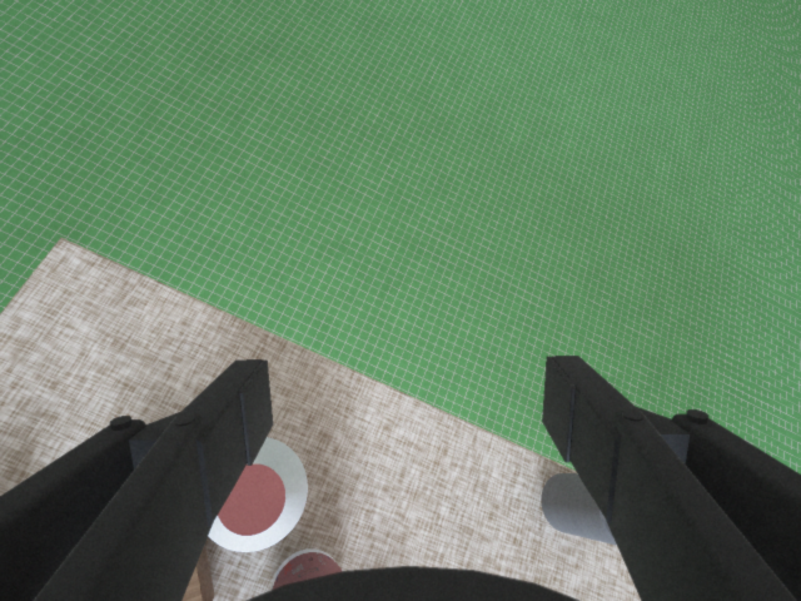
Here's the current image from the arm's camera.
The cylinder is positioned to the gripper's right.
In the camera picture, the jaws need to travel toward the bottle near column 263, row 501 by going down.
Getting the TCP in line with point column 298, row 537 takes eight centimetres to the left and twenty centimetres down.
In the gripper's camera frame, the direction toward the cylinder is down.
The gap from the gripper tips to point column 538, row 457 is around thirty-two centimetres.
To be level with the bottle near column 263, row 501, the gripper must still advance four centimetres.
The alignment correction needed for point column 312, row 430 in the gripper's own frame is eight centimetres to the left and thirteen centimetres down.
